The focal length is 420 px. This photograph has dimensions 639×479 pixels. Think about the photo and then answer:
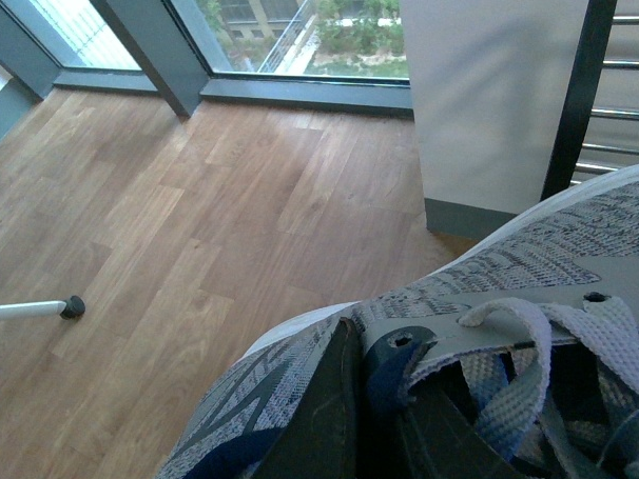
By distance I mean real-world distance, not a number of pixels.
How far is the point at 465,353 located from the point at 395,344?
0.042ft

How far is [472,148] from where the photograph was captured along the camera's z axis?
2.090 feet

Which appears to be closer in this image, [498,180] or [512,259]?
[512,259]

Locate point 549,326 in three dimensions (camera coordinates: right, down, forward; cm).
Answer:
(3.9, 1.5, 7.1)

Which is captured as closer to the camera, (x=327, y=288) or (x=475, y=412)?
(x=475, y=412)

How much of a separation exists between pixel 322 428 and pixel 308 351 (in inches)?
1.93

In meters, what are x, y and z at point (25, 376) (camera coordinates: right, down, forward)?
(-0.696, 0.325, 0.990)

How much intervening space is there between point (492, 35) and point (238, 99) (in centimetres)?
93.9

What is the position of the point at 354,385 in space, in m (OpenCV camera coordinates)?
(0.006, 0.026, 0.074)

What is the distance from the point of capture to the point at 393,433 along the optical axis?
0.228 feet

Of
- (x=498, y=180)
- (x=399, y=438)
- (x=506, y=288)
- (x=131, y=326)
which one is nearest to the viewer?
(x=399, y=438)

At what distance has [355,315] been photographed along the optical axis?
0.360ft

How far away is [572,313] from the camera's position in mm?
73

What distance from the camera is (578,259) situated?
0.11 meters

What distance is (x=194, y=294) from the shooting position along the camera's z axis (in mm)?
973

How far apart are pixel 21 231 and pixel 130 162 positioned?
1.300 ft

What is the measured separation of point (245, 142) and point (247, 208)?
0.25 metres

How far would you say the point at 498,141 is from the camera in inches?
23.67

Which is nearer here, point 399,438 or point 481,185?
point 399,438

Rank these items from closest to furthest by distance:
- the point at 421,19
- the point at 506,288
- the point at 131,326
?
the point at 506,288, the point at 421,19, the point at 131,326

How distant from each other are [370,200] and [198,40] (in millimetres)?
758

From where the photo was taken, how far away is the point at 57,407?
912mm

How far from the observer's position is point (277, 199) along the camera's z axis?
1038mm
